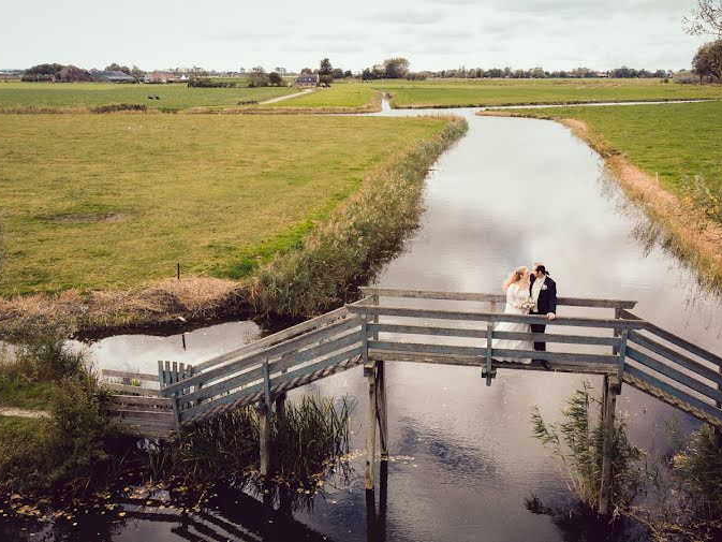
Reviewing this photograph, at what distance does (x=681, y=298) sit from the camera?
2688 centimetres

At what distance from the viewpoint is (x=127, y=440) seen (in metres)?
16.8

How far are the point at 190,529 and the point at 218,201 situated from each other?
29.6 meters

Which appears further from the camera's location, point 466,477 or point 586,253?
point 586,253

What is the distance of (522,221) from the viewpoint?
39686 mm

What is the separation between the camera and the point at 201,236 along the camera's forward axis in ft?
111

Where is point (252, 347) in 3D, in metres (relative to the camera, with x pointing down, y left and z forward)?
(1.97, 2.79, 16.66)

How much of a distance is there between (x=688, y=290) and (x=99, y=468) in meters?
24.7

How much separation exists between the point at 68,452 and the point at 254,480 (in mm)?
4455

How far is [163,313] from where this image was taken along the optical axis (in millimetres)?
25564

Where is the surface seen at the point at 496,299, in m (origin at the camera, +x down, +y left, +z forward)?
(0.75, -3.50, 16.24)

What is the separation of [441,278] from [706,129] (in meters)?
64.8

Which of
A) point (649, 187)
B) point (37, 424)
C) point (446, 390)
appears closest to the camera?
point (37, 424)

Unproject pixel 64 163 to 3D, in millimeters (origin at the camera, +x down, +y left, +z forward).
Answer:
(-9030, 24816, 55058)

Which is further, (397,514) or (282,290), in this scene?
(282,290)

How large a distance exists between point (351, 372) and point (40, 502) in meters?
9.52

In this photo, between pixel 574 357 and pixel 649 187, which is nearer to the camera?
pixel 574 357

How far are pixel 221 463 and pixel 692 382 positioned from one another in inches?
447

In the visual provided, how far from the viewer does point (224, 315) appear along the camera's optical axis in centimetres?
2629

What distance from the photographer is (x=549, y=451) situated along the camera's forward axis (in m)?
16.7

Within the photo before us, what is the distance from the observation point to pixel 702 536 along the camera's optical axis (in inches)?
525

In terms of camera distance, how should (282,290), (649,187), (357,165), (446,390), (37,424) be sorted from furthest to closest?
(357,165) > (649,187) > (282,290) > (446,390) > (37,424)

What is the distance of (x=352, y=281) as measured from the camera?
2969 centimetres
